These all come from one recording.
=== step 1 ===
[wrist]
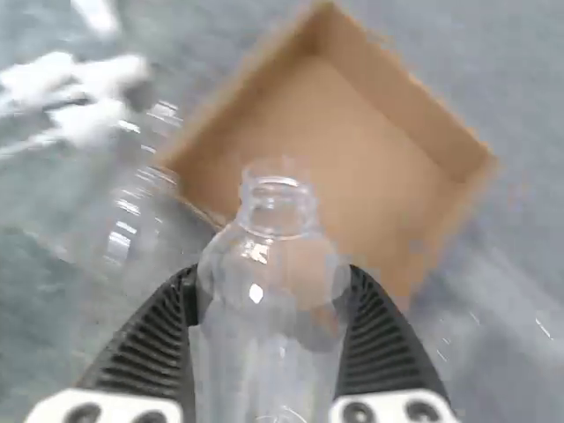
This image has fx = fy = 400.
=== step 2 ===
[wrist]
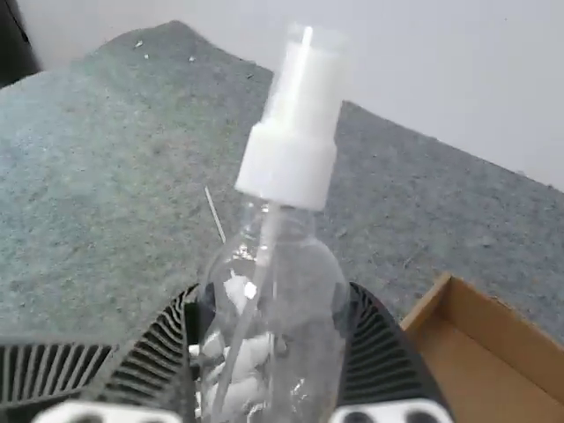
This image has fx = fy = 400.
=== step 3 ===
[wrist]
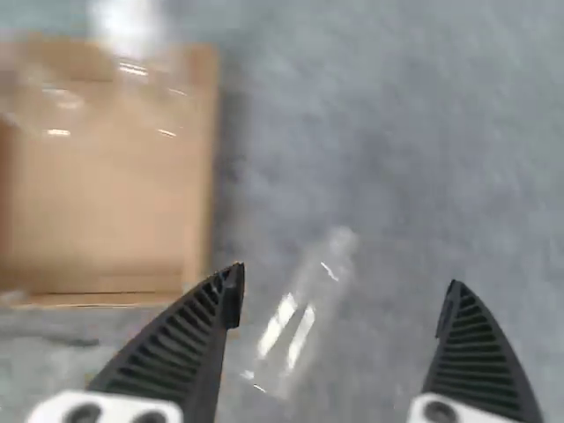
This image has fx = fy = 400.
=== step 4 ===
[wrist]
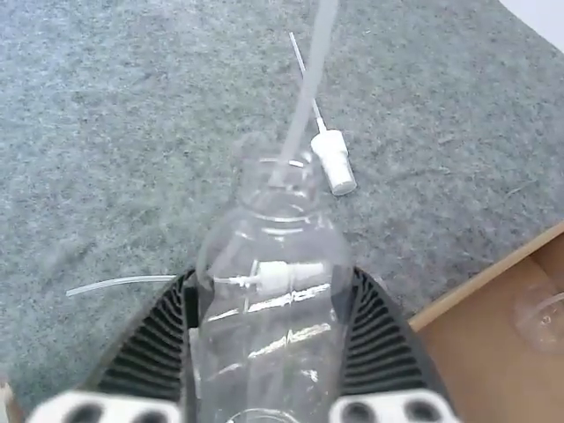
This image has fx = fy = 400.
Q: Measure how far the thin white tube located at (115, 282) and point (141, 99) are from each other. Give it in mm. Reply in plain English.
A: Straight-line distance, the thin white tube located at (115, 282) to point (141, 99): 140 millimetres.
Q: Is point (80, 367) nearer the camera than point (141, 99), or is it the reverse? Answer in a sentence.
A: The nearer to the camera, of point (80, 367) and point (141, 99), is point (80, 367).
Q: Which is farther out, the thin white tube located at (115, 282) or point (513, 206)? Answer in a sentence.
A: Between the thin white tube located at (115, 282) and point (513, 206), the object deeper in the scene is point (513, 206).
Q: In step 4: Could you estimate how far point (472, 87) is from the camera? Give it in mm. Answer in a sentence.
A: The z-distance from the camera to point (472, 87) is 341 millimetres.
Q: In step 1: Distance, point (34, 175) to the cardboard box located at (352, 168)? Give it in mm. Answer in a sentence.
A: The distance separating point (34, 175) and the cardboard box located at (352, 168) is roughly 213 millimetres.
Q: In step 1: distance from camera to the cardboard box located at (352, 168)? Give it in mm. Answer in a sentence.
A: The cardboard box located at (352, 168) has a depth from the camera of 293 millimetres.
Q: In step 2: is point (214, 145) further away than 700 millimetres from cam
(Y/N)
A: N.
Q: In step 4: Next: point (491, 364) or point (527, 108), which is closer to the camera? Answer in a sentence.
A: Between point (491, 364) and point (527, 108), the lens is nearest to point (491, 364).
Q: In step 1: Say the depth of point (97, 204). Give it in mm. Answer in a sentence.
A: From where the picture was taken, point (97, 204) is about 259 millimetres away.
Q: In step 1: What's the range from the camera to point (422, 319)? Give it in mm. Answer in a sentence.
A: The camera is separated from point (422, 319) by 285 millimetres.
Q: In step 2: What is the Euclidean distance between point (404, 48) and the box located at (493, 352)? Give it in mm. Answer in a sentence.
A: The estimated distance from the box located at (493, 352) to point (404, 48) is 280 millimetres.
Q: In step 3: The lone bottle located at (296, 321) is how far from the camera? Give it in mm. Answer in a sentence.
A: The distance between the camera and the lone bottle located at (296, 321) comes out to 271 millimetres.
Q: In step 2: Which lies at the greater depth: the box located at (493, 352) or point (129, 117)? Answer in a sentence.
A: Seen from the camera, of the box located at (493, 352) and point (129, 117) the further one is point (129, 117).
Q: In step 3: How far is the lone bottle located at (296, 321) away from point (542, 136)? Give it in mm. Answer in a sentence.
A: The lone bottle located at (296, 321) and point (542, 136) are 225 millimetres apart.
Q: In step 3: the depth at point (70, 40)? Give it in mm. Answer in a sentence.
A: The camera is separated from point (70, 40) by 248 millimetres.
